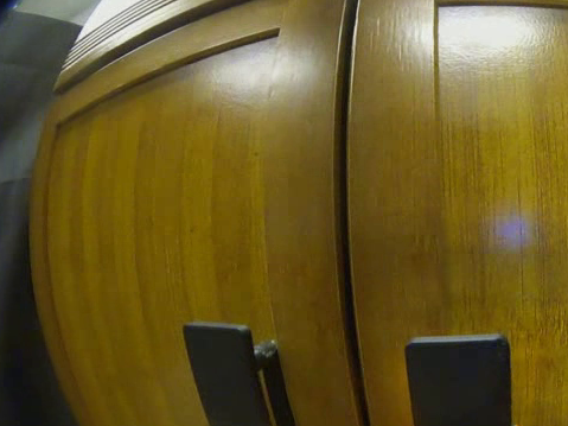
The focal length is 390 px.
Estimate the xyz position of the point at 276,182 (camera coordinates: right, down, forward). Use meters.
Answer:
(-0.003, -0.014, 0.156)

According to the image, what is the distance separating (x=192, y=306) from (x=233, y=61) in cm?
13.3

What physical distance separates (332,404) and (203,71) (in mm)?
191

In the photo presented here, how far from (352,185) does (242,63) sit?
0.095 m

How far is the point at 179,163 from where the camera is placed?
18.7cm

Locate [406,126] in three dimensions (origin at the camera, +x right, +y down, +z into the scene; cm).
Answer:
(4.2, -3.7, 13.2)

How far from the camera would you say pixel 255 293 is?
162 millimetres

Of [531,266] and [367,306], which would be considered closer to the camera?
[531,266]

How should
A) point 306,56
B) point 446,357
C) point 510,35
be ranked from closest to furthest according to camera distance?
point 446,357
point 510,35
point 306,56

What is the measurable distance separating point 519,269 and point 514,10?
123mm

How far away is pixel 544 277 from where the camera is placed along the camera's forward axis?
4.18 inches

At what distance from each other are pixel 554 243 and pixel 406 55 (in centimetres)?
10.1

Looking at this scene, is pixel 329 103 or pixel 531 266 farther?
pixel 329 103

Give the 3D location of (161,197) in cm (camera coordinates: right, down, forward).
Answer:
(-6.5, -1.1, 19.1)

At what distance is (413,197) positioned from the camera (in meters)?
0.130

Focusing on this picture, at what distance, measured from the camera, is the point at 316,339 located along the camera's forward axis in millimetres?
146

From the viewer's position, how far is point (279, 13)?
17.1cm

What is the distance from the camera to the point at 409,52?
134 millimetres

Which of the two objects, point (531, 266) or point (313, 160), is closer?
point (531, 266)

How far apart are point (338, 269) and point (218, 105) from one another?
107 millimetres

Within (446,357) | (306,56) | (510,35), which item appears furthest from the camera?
(306,56)

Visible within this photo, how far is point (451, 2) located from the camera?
129mm

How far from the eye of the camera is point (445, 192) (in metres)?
0.126
